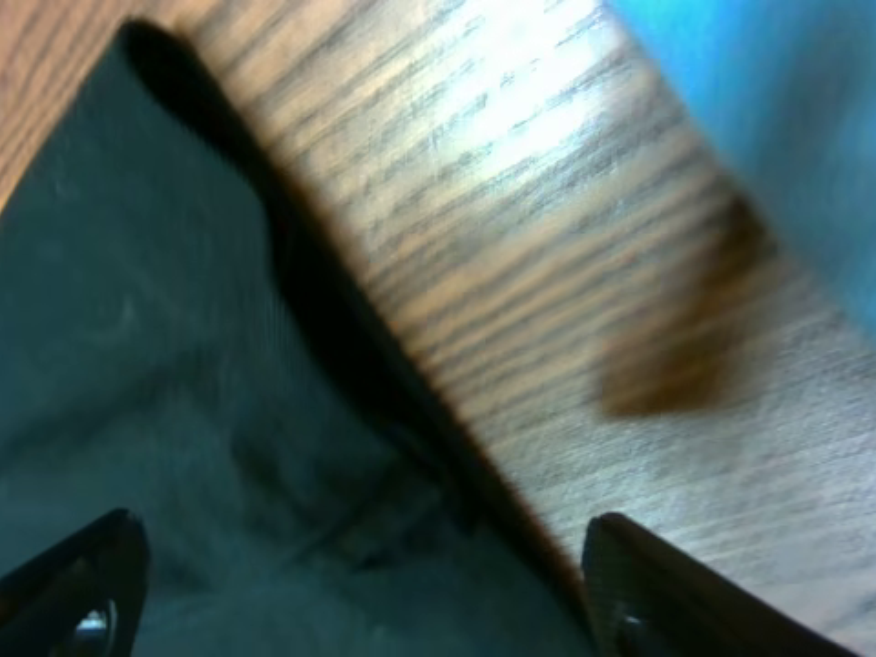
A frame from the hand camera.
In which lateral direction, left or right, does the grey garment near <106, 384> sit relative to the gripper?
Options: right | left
left
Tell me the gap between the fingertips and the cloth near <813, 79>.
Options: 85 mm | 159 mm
85 mm
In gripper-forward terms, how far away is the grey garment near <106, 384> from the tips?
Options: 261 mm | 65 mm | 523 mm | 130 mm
65 mm
